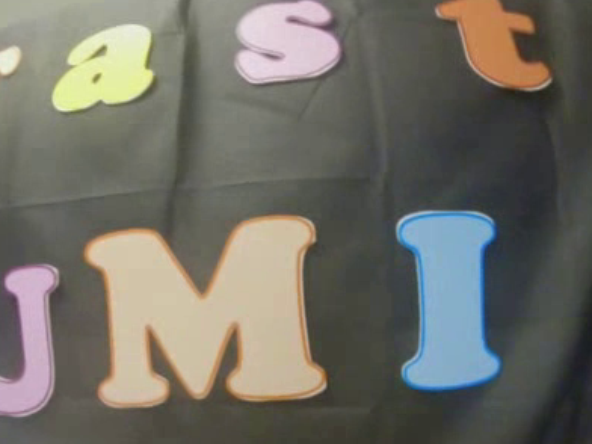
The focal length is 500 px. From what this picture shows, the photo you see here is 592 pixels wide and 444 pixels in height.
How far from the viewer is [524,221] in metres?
0.693

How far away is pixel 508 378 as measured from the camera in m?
0.639

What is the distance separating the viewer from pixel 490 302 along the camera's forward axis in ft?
2.190

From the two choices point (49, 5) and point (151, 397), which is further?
point (49, 5)

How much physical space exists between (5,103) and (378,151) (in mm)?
758

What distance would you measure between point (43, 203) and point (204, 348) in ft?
1.381

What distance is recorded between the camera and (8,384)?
2.268 ft

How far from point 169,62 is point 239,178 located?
1.043ft

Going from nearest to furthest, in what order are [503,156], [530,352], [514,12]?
[530,352] < [503,156] < [514,12]

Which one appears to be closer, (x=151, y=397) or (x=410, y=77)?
(x=151, y=397)

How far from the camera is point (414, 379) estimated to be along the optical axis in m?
0.650

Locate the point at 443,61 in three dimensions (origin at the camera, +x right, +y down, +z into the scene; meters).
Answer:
(0.255, -0.333, 0.780)

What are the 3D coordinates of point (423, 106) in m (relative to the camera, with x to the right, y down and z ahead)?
(0.207, -0.224, 0.757)

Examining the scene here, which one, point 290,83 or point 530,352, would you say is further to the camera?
point 290,83

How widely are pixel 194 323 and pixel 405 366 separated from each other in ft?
1.051

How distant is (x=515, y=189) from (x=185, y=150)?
1.732 feet

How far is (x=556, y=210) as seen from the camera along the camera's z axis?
0.692 m

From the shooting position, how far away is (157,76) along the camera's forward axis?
0.833m

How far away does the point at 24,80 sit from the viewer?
88.1 cm

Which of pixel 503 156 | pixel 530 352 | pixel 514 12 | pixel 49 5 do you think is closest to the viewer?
pixel 530 352

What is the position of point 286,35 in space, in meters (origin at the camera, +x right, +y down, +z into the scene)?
(-0.010, -0.398, 0.833)

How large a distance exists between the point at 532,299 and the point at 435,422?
0.846 feet

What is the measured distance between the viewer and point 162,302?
0.697 metres
